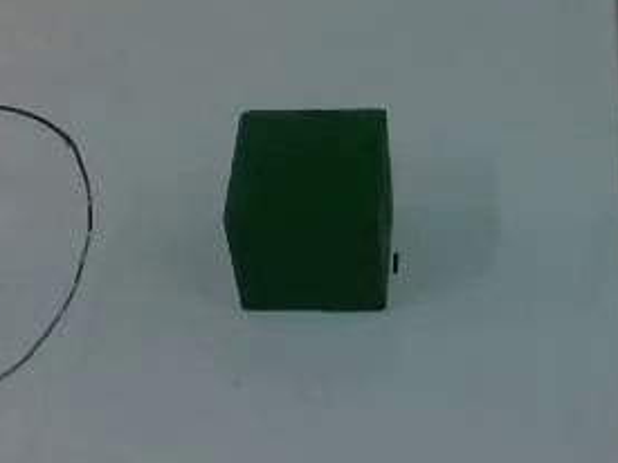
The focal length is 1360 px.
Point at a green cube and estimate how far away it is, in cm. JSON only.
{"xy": [306, 203], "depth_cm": 42.3}
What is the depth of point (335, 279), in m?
0.444
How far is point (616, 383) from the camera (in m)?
0.436
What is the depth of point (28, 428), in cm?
43.8
